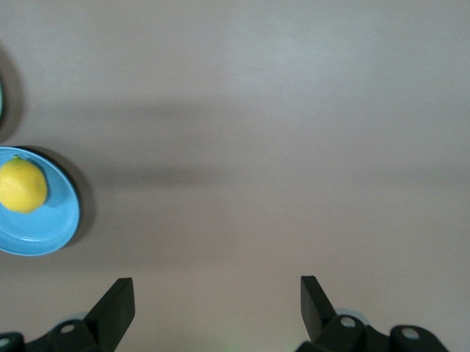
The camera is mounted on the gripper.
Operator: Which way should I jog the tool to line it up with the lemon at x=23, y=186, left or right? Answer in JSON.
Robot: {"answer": "left"}
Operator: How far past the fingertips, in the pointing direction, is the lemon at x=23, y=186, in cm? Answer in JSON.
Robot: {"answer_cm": 27.5}
